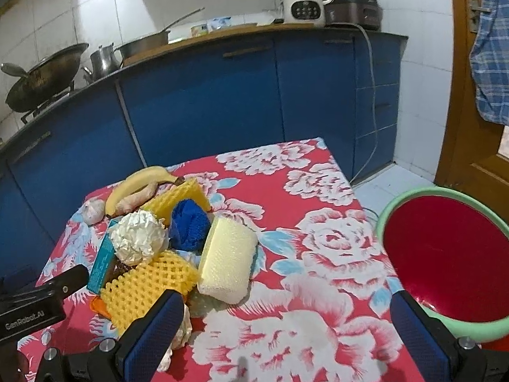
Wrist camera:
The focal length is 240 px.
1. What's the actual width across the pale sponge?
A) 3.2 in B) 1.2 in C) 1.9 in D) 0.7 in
C)
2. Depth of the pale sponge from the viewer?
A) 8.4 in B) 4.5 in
A)
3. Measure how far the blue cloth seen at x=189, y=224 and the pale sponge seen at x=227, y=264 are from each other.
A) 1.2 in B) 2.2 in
B)
